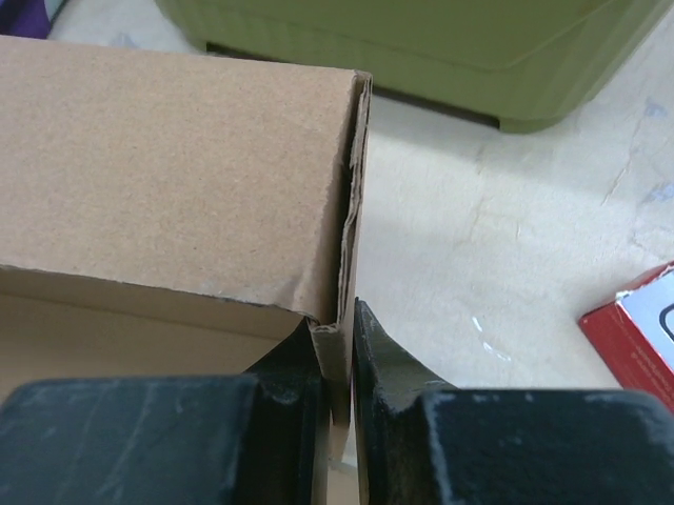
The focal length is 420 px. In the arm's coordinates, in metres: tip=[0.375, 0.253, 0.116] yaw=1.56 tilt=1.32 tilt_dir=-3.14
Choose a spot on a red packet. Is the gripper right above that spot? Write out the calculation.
Red packet: at (633, 331)
Where the gripper would land: (341, 308)
Gap right in the picture: about 0.141 m
Gap up in the picture: about 0.007 m, ignoring height (the point only appears below the landing spot because of the viewpoint)
Picture right, in the arm's axes = (cos(yaw), sin(yaw)) = (cos(1.56), sin(1.56)) = (0.011, 1.000)
Picture up, in the arm's axes = (-sin(yaw), cos(yaw)) = (-1.000, 0.011)
Move = gap right * picture right + gap up * picture up = 0.141 * (0.011, 1.000) + 0.007 * (-1.000, 0.011) = (-0.005, 0.141) m
Target = tip + move = (0.375, 0.253) + (-0.005, 0.141) = (0.370, 0.394) m
Length of the move = sqrt((-0.005)^2 + 0.141^2) = 0.141 m
Lined up (within 0.02 m)? 0.141 >= 0.02, so no
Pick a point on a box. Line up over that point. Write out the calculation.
Box: at (179, 168)
Where the gripper would land: (341, 308)
Gap right in the picture: about -0.025 m
Gap up in the picture: about 0.001 m
Picture right, in the arm's axes = (cos(yaw), sin(yaw)) = (cos(1.56), sin(1.56)) = (0.011, 1.000)
Picture up, in the arm's axes = (-sin(yaw), cos(yaw)) = (-1.000, 0.011)
Move = gap right * picture right + gap up * picture up = -0.025 * (0.011, 1.000) + 0.001 * (-1.000, 0.011) = (-0.001, -0.025) m
Target = tip + move = (0.375, 0.253) + (-0.001, -0.025) = (0.374, 0.228) m
Length of the move = sqrt((-0.001)^2 + (-0.025)^2) = 0.025 m
Lined up already (within 0.02 m)? 0.025 >= 0.02, so no
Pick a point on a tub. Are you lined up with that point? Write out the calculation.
Tub: at (421, 53)
Where the gripper would land: (341, 308)
Gap right in the picture: about 0.045 m
Gap up in the picture: about 0.168 m
Picture right, in the arm's axes = (cos(yaw), sin(yaw)) = (cos(1.56), sin(1.56)) = (0.011, 1.000)
Picture up, in the arm's axes = (-sin(yaw), cos(yaw)) = (-1.000, 0.011)
Move = gap right * picture right + gap up * picture up = 0.045 * (0.011, 1.000) + 0.168 * (-1.000, 0.011) = (-0.168, 0.047) m
Target = tip + move = (0.375, 0.253) + (-0.168, 0.047) = (0.207, 0.300) m
Length of the move = sqrt((-0.168)^2 + 0.047^2) = 0.174 m
Lined up (within 0.02 m)? 0.174 >= 0.02, so no
